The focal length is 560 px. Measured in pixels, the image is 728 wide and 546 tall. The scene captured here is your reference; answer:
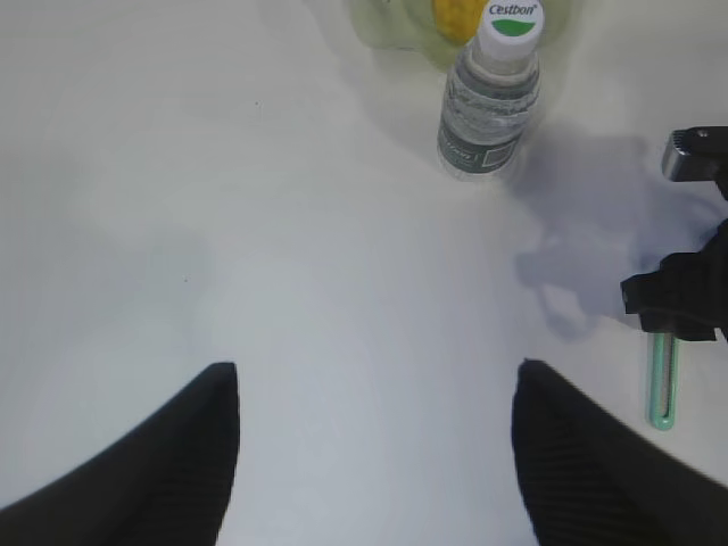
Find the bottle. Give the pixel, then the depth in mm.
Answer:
(489, 97), 332 mm

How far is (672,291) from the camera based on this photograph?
12.82 inches

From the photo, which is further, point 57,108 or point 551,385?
point 57,108

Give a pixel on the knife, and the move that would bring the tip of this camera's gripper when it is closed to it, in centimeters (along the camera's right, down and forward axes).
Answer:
[662,381], offset (21.4, 6.0, 29.1)

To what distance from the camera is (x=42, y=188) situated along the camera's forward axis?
48.6 cm

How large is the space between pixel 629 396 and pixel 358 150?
0.28 m

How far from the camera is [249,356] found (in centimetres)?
44.1

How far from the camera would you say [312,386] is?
0.43m

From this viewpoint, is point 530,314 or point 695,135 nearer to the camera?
point 695,135

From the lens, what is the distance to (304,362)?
43.6 cm

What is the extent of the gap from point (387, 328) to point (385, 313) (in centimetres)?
1.2

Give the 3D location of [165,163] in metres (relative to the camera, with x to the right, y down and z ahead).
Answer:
(-0.172, -0.079, 0.483)

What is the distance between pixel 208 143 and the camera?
484mm

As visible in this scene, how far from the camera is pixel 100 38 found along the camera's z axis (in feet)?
1.69

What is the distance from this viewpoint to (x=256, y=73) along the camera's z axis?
19.47 inches

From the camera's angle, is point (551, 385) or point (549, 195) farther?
point (549, 195)

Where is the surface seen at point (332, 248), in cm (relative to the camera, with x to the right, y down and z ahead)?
(-2.7, -0.6, 45.4)

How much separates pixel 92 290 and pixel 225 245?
0.12m

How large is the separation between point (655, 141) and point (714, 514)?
17.59 inches
